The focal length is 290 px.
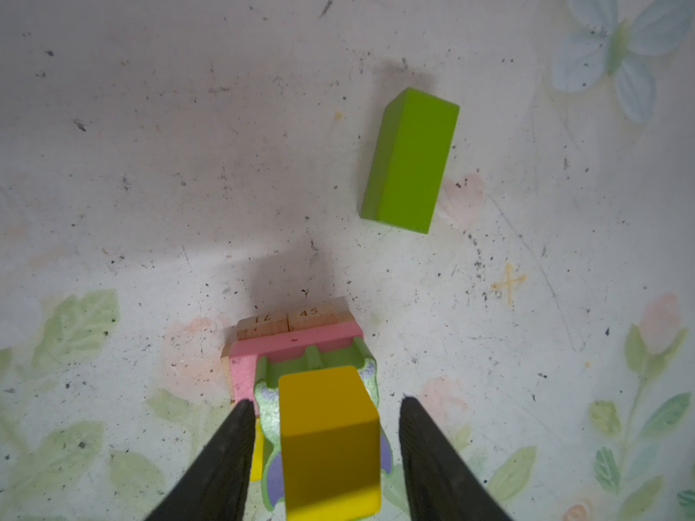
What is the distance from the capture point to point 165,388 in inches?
6.34

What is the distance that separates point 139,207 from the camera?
14.2 centimetres

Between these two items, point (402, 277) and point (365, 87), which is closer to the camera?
point (365, 87)

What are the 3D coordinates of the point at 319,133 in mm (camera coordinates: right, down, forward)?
(-16, -65, 158)

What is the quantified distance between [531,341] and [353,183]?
0.540ft

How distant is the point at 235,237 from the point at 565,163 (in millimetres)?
213

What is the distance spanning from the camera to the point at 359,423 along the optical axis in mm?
87

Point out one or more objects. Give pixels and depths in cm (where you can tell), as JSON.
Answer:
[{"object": "yellow wooden cube", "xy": [329, 433], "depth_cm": 8.5}, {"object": "pink wooden bar", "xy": [296, 344], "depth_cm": 13.1}, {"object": "plain tan wooden bars", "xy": [292, 318]}]

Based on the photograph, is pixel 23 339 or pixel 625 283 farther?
pixel 625 283

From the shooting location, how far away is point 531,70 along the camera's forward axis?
0.182m

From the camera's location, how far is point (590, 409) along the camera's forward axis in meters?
0.241

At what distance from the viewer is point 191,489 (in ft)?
0.198

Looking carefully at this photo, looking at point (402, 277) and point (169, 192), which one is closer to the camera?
point (169, 192)

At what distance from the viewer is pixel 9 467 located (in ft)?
0.487

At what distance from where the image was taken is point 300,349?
13.0 cm

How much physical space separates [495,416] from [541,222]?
131 millimetres

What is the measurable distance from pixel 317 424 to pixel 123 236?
0.435 feet

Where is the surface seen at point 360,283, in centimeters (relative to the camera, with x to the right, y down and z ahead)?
(0.7, 1.3, 17.8)
